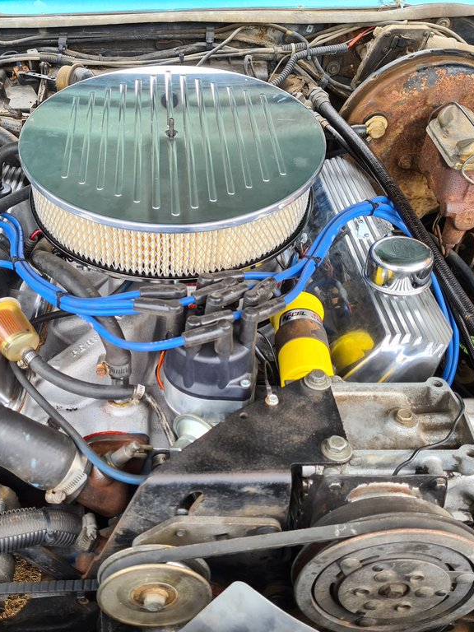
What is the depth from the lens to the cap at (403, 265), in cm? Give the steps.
Opposite edges: (365, 265), (433, 265)
Actual size across the line of sight: about 8.2 cm
Apparent size = 433 - 365 = 68 px
Focal length: about 630 px
Depth = focal length * actual size / apparent size = 630 * 8.2 / 68 = 76.0 cm
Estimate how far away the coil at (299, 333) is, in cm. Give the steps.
Opposite edges: (301, 292), (315, 371)
Actual size across the line of sight: about 8.9 cm
Apparent size = sqrt((315 - 301)^2 + (371 - 292)^2) = 80 px
Depth = focal length * actual size / apparent size = 630 * 8.9 / 80 = 70.1 cm
